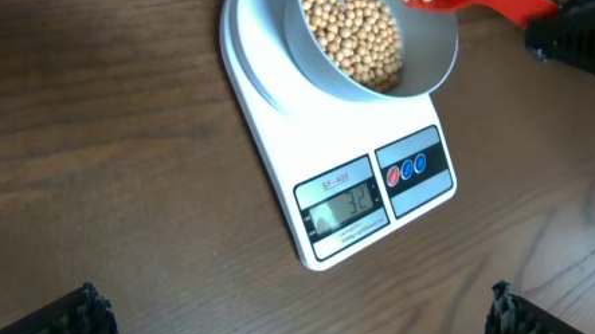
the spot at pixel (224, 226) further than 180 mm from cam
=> Yes.
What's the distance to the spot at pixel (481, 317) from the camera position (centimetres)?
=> 37.0 cm.
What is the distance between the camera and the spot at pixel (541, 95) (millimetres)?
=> 458 mm.
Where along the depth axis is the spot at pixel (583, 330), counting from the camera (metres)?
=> 0.424 m.
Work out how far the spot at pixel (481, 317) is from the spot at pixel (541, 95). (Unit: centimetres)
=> 24.5 cm.
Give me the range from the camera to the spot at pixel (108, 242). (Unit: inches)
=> 10.2 in.
